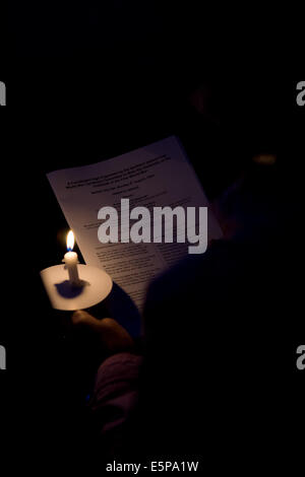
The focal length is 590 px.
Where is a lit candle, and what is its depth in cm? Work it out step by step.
Pixel: (71, 261)
Edges: (69, 231), (74, 285)
Apparent size = √((74 − 69)² + (285 − 231)²) = 54 px
True size ≈ 7.4 cm
Depth = focal length × true size ÷ apparent size = 590 × 7.4 ÷ 54 = 80.9 cm
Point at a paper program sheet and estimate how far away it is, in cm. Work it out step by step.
Pixel: (142, 189)
Edges: (98, 266), (173, 136)
Apparent size = √((173 − 98)² + (266 − 136)²) = 150 px
True size ≈ 23.9 cm
Depth = focal length × true size ÷ apparent size = 590 × 23.9 ÷ 150 = 94.0 cm
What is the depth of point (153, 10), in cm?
124.1
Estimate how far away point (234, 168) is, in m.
1.14
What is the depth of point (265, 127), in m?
0.81
